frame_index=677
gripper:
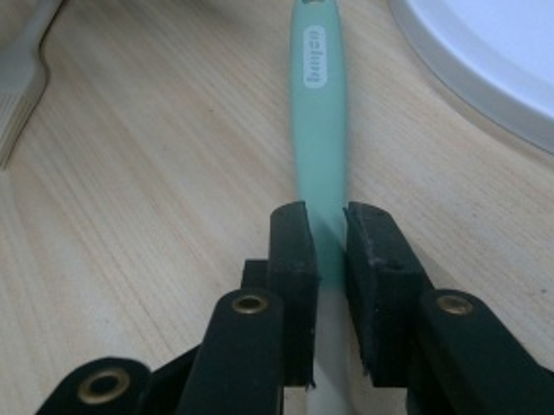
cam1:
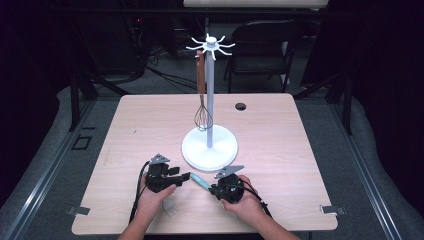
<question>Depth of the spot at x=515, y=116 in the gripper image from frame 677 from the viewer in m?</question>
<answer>0.121 m</answer>
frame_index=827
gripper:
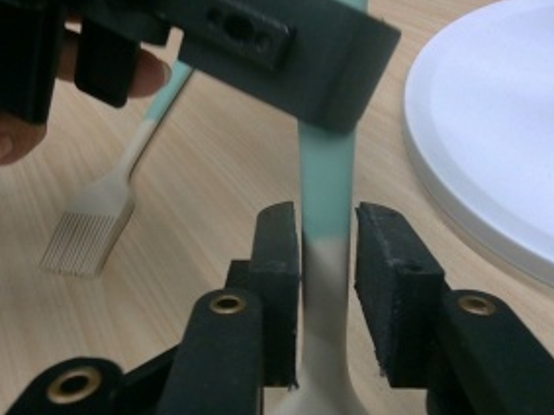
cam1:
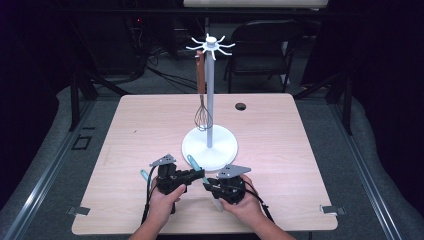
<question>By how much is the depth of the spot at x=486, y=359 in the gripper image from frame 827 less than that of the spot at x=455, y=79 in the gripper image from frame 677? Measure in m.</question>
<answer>0.075 m</answer>
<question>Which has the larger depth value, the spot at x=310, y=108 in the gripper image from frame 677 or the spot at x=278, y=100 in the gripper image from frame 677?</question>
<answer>the spot at x=278, y=100 in the gripper image from frame 677</answer>
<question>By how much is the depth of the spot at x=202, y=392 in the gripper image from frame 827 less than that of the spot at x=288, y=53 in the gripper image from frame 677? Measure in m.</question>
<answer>0.102 m</answer>
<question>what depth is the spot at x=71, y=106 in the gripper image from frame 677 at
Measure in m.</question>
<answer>0.162 m</answer>
